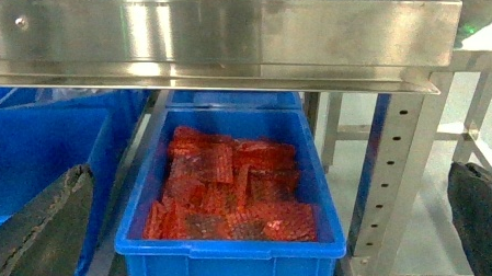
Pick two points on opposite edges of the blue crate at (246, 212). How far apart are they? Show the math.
Actual size ≈ 35.4 cm
Opposite edges: (126, 211), (336, 213)
Apparent size = sqrt((336 - 126)^2 + (213 - 211)^2) = 210 px
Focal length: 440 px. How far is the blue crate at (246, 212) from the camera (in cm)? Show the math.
Distance = focal length * actual size / apparent size = 440 * 35.4 / 210 = 74.2 cm
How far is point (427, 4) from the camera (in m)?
0.434
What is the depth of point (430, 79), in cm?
47.0
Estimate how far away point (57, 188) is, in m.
0.087
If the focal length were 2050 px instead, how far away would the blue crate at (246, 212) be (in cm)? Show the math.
Distance = focal length * actual size / apparent size = 2050 * 35.4 / 210 = 345.6 cm
